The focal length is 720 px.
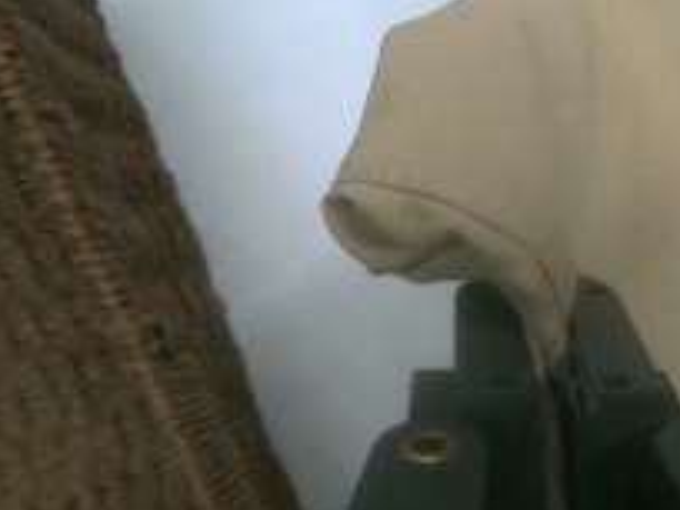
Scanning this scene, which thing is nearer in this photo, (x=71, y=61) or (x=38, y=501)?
(x=71, y=61)

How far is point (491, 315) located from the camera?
0.312ft

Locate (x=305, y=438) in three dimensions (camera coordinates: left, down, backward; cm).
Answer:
(1.3, 7.5, -29.7)

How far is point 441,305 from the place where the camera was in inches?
11.62

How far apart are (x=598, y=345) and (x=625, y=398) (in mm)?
11

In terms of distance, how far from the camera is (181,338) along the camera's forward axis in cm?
22.0

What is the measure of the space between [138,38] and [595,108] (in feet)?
0.722

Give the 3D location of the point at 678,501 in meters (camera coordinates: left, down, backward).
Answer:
(-0.030, 0.022, -0.060)

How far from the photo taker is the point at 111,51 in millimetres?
291

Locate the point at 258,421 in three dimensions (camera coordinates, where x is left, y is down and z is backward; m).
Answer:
(0.030, 0.064, -0.283)

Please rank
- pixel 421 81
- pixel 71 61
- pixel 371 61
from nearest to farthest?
1. pixel 421 81
2. pixel 71 61
3. pixel 371 61

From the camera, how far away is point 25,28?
200 mm

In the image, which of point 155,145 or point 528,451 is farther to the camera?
point 155,145

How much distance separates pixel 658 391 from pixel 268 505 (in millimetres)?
188

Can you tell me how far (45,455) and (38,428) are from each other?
0.011m

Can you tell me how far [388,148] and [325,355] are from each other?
0.692 ft

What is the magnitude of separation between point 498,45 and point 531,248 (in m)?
0.038

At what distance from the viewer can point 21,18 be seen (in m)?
0.202

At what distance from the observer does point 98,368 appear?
0.977ft

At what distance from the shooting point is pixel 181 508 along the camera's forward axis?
0.296 meters

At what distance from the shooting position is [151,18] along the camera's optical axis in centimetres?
29.9

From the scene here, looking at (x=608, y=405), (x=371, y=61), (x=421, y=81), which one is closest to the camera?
(x=608, y=405)

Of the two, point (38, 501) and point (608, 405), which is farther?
point (38, 501)
